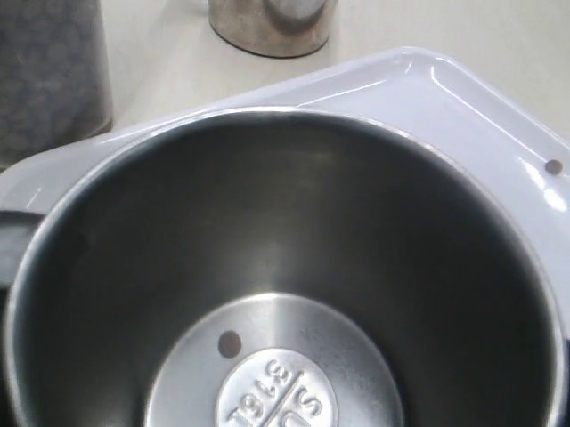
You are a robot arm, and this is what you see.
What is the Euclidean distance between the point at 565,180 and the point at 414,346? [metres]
About 0.182 metres apart.
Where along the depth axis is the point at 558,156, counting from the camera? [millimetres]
Looks like 233 millimetres.
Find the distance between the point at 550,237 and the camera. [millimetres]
I'd estimate 200 millimetres.
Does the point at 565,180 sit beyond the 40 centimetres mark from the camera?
no
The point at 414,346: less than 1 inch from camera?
no
